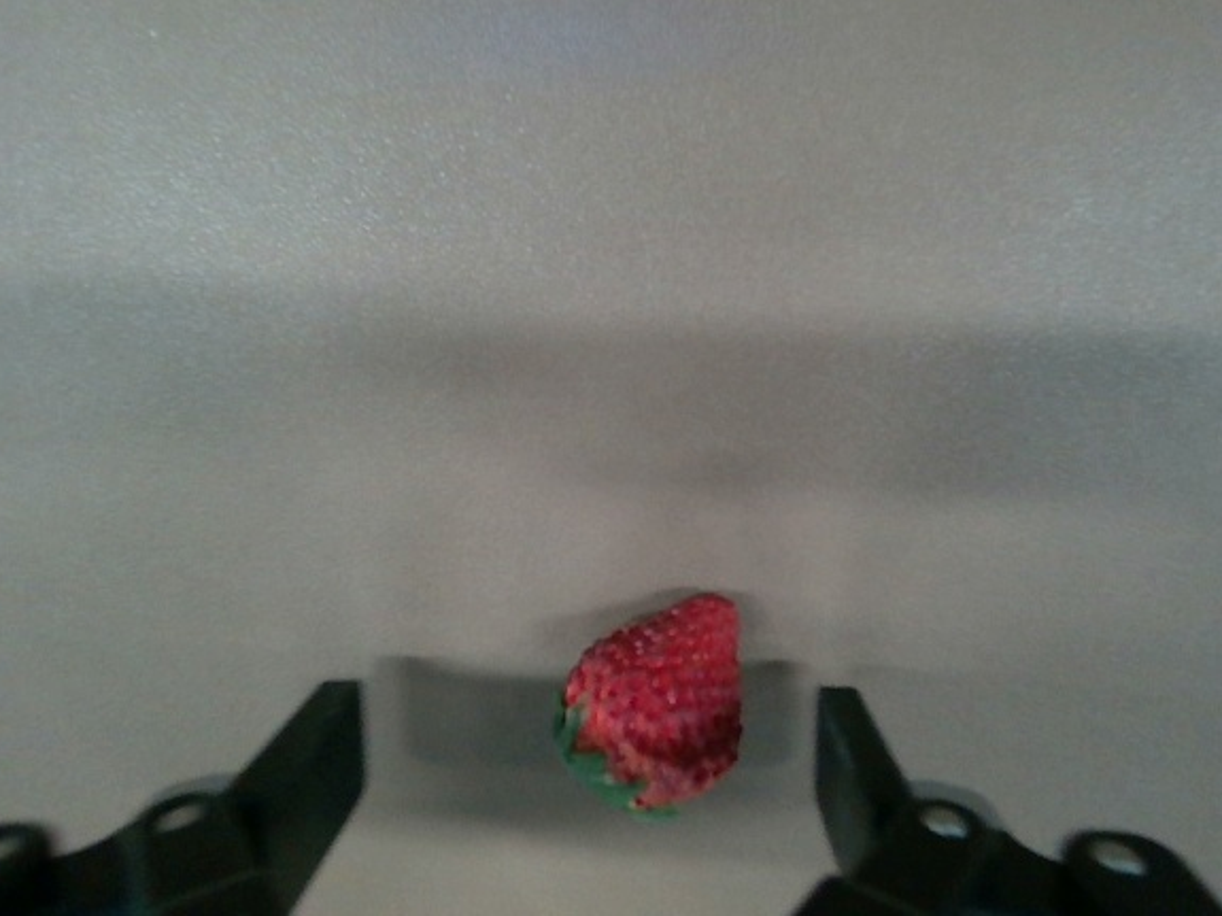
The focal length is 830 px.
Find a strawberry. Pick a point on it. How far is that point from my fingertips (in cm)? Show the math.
Where the fingertips would meet: at (597, 708), depth: about 16.4 cm
Strawberry: at (653, 702), depth: about 13.1 cm
Forward = object depth - fingertip depth = 13.1 - 16.4 = -3.3 cm
Right of the fingertips: about 1.1 cm
Down from the fingertips: about -1.3 cm
Distance = sqrt(forward^2 + right^2 + down^2) = sqrt((-3.3)^2 + 1.1^2 + (-1.3)^2) = 3.7 cm
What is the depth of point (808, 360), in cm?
14.4
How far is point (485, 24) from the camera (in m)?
0.138
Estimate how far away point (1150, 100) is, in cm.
13.6
